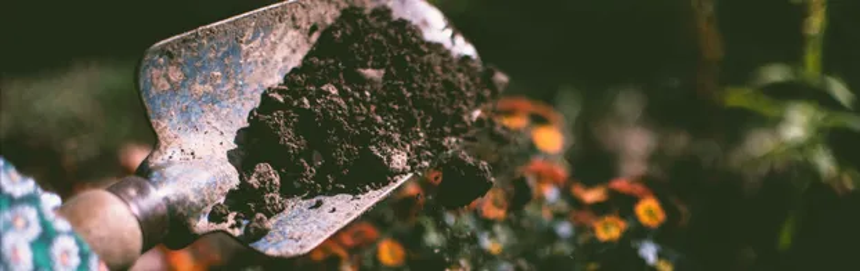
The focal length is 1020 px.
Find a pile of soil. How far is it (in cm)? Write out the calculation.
Location: (360, 116)
Opposite edges: (210, 213), (476, 61)
Span in the image = √((476 − 210)² + (213 − 61)²) = 306 px
Actual span ≈ 15.8 cm
Distance = focal length × actual span ÷ span in the image = 1020 × 15.8 ÷ 306 = 52.7 cm
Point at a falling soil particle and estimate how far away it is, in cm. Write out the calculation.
Location: (462, 180)
Opposite edges: (440, 203), (480, 161)
Span in the image = √((480 − 440)² + (203 − 161)²) = 58 px
Actual span ≈ 2.9 cm
Distance = focal length × actual span ÷ span in the image = 1020 × 2.9 ÷ 58 = 51.0 cm
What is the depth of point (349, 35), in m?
0.546
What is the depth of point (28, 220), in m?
0.403
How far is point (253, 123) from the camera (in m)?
0.515
